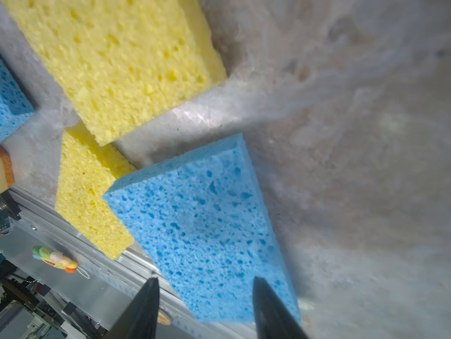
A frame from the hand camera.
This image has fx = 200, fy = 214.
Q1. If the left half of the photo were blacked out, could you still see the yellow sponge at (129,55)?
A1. No

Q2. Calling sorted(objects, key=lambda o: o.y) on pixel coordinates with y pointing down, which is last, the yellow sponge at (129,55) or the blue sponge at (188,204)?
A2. The blue sponge

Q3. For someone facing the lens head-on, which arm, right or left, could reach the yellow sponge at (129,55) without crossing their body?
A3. Right

